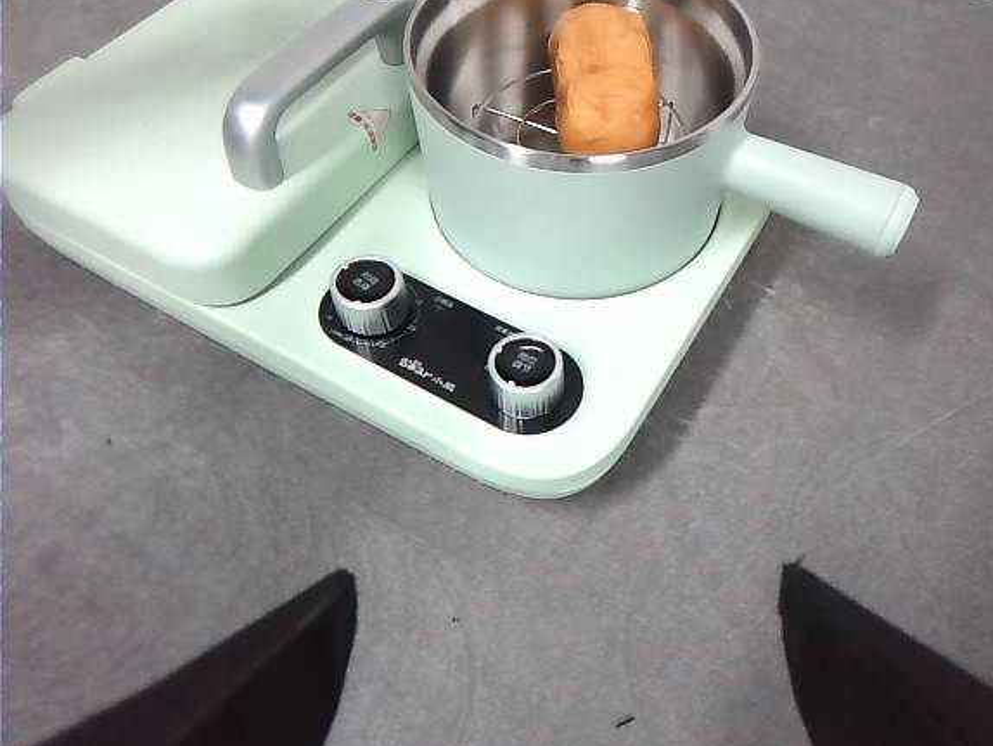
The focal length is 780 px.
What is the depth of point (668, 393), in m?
0.42
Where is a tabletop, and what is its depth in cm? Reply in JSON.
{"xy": [933, 443], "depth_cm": 40.4}
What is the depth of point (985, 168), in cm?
51.5
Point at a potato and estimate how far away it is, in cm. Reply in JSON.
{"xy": [604, 75], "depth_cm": 34.5}
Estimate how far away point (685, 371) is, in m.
0.42
